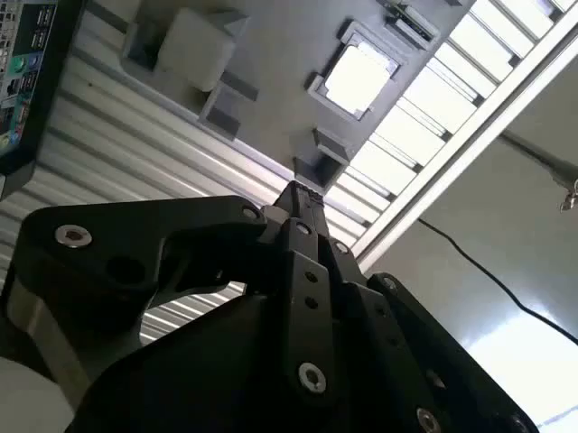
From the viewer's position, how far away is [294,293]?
81mm

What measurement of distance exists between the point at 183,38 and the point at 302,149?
7.35 inches

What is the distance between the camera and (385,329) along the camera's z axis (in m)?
0.083

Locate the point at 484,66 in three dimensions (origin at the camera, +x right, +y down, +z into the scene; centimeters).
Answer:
(17.0, -13.0, 30.7)

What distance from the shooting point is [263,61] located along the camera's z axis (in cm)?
29.6

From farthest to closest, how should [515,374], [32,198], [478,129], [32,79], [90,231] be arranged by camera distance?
1. [515,374]
2. [32,198]
3. [478,129]
4. [32,79]
5. [90,231]

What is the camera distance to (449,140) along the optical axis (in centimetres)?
34.2

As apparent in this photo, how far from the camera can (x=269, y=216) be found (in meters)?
0.123

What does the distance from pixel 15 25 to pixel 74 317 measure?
0.257m

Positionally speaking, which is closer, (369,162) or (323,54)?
(323,54)

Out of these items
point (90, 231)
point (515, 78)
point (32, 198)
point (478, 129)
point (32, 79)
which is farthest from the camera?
point (32, 198)

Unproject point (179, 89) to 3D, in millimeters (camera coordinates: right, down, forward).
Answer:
(-94, -109, 307)

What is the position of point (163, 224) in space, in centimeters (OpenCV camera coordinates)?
(-3.0, 0.2, 8.6)

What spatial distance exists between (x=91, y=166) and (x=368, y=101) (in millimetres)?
270

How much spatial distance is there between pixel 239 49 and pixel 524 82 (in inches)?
9.99

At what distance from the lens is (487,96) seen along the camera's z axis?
32.2cm

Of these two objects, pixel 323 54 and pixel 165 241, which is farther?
pixel 323 54

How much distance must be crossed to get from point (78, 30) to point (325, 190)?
0.792 feet

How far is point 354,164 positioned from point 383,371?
0.979 feet

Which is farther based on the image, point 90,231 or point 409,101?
point 409,101

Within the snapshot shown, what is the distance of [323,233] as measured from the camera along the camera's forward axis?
0.421 feet

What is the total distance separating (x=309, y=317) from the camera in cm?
7.6

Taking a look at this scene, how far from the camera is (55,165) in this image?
0.346 meters
